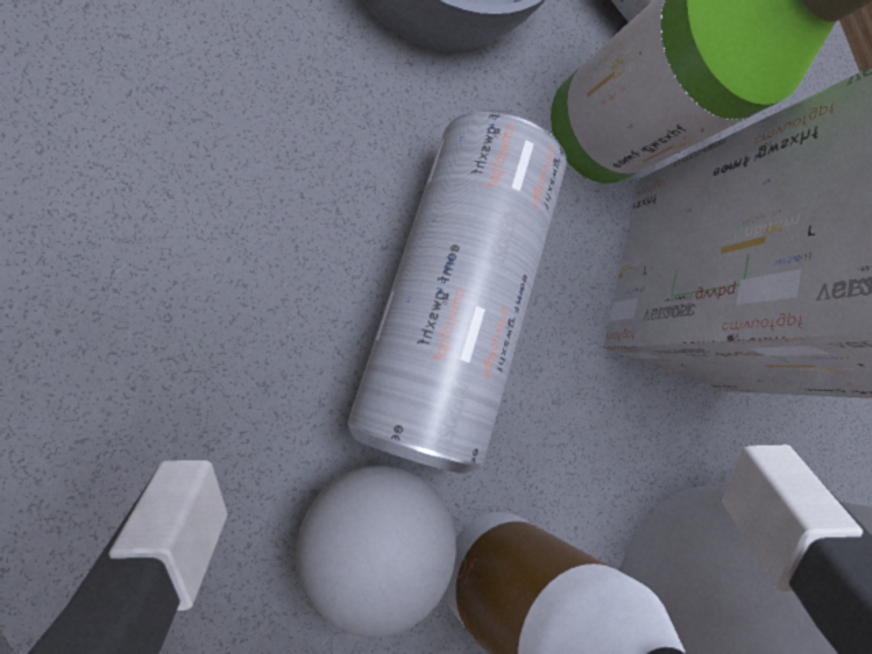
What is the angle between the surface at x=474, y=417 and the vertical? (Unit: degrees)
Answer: 68
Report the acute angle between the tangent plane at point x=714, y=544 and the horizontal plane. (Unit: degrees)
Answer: 85
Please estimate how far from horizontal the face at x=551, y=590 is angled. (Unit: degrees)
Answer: 89
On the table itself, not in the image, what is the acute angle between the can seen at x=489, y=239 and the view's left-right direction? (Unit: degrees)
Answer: 72
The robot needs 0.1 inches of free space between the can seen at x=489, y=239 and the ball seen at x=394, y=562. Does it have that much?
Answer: yes
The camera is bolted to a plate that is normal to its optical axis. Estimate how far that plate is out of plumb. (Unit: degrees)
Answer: 70
